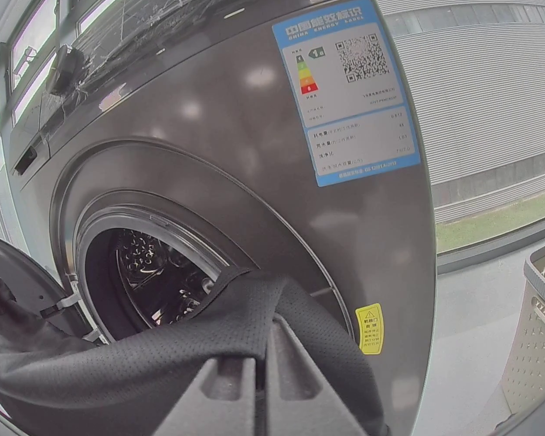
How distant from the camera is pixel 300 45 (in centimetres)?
11.6

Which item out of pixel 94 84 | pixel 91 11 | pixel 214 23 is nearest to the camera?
pixel 214 23

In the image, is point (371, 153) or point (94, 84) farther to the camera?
point (94, 84)

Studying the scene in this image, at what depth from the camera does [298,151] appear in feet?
0.458

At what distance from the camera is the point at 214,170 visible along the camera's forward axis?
161mm

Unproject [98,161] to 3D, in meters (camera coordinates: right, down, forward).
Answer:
(-0.183, -0.056, 0.194)

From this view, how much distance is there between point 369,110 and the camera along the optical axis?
0.121 meters

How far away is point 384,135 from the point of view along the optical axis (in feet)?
0.407

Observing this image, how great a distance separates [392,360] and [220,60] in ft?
0.909

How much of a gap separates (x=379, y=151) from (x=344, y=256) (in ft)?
0.240

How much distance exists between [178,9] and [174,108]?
0.251 ft

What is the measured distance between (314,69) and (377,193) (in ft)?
0.284

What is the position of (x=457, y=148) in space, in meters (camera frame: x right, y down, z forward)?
(0.764, -0.262, 0.757)

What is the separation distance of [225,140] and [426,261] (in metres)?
0.164

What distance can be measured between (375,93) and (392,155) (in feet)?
0.128

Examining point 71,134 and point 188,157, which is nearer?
point 188,157

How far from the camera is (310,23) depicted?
11.0 cm

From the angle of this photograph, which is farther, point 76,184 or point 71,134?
point 76,184

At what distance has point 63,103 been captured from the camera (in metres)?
0.168

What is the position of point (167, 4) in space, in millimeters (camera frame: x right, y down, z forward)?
(-78, -160, 114)

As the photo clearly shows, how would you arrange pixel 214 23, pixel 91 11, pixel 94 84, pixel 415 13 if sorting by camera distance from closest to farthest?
1. pixel 214 23
2. pixel 94 84
3. pixel 415 13
4. pixel 91 11

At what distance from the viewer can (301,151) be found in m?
0.139

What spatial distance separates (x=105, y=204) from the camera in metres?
0.214
